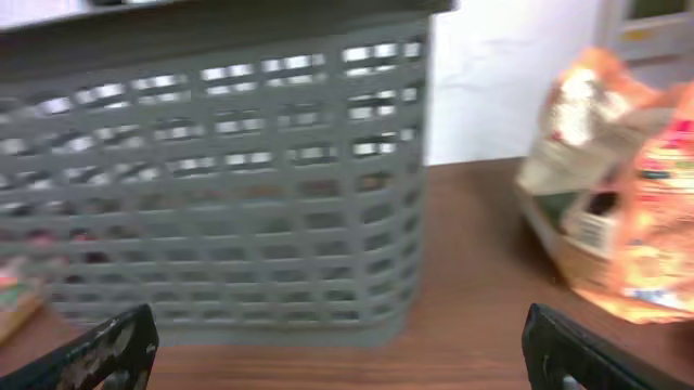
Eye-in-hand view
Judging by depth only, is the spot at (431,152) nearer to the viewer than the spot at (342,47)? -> no
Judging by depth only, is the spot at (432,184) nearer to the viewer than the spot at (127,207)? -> no
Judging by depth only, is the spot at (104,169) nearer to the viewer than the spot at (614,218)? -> yes
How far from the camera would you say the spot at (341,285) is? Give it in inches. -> 9.9
